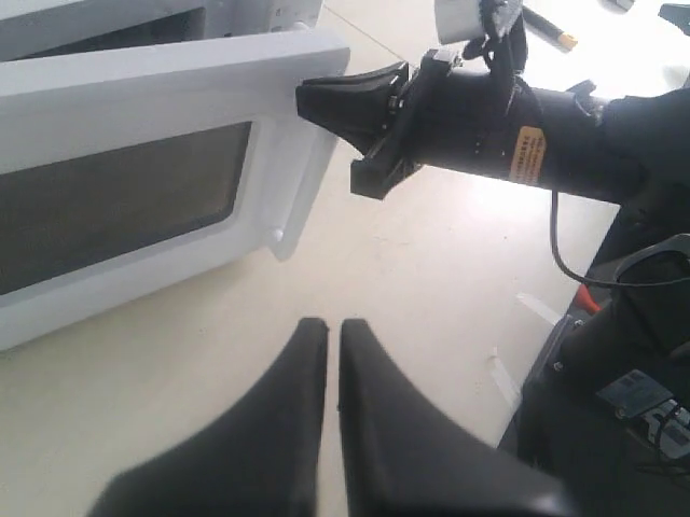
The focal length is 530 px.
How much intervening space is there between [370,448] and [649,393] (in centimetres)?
55.1

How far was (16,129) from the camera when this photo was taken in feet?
0.874

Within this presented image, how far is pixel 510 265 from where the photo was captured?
0.671 metres

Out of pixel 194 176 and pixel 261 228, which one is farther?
pixel 261 228

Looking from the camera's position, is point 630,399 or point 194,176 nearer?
point 194,176

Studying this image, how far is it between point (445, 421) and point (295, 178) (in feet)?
1.259

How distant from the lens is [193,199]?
40.8 centimetres

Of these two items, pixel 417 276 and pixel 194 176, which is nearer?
pixel 194 176

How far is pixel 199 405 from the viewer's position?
45.6 centimetres

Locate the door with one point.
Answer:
(130, 194)

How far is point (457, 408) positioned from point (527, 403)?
0.082 metres

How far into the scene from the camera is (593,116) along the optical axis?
30.7 cm

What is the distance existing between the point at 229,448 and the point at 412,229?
23.77 inches

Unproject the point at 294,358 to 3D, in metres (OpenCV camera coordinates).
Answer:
(-0.009, 0.022, 0.095)

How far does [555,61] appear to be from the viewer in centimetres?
104.9

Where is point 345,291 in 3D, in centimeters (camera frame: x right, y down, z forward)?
(0.3, 6.1, 57.4)

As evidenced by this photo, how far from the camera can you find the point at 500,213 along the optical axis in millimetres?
727

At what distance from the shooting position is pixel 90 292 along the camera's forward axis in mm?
426
